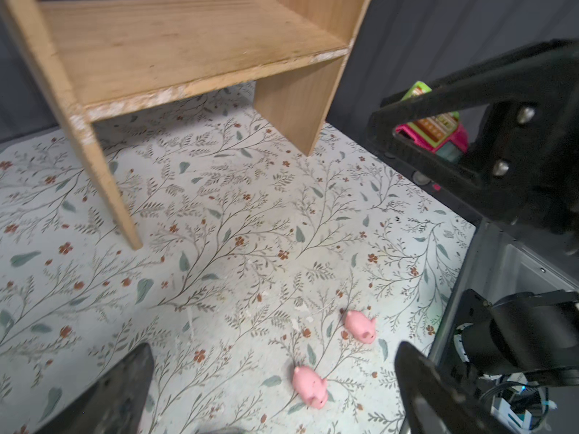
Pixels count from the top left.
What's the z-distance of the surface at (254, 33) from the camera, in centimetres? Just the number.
33.7
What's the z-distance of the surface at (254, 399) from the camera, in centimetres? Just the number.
28.7
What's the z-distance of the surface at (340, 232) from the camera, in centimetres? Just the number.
46.1
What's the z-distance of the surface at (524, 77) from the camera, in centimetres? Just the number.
10.1
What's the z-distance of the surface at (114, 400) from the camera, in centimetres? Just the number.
6.9
